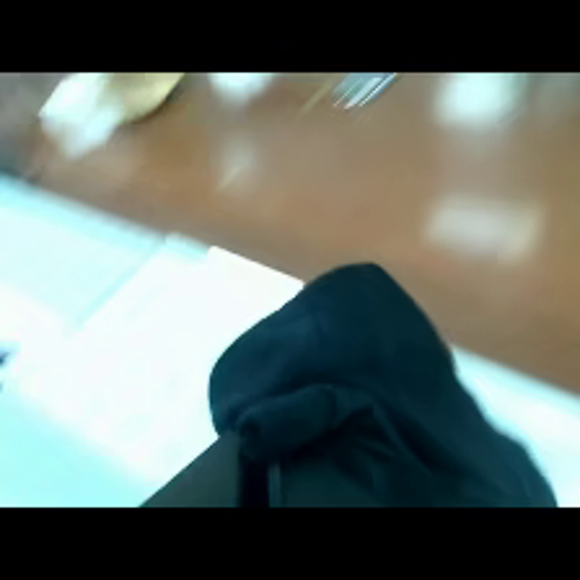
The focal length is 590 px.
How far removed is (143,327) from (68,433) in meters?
0.184

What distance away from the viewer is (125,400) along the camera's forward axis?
2.630 ft

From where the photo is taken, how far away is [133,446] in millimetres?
754

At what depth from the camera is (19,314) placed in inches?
37.79

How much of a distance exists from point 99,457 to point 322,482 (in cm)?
66.4

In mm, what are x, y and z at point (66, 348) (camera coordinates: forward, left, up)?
(889, 278, -39)

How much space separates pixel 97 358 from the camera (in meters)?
0.861

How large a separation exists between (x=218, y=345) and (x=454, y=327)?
31.0cm

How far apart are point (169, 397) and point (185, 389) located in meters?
0.023

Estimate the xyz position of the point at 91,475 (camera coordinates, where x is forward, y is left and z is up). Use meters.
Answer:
(0.745, 0.201, -0.192)

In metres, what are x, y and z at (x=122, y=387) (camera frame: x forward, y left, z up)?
(0.817, 0.177, -0.089)

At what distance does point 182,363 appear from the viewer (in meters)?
0.815

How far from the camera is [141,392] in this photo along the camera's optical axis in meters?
0.803

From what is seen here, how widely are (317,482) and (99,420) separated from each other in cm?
69.2

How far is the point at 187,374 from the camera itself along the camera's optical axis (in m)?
0.802

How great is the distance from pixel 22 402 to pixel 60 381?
0.198ft

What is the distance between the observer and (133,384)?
81.5 centimetres

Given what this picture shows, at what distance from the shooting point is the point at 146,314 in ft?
2.915
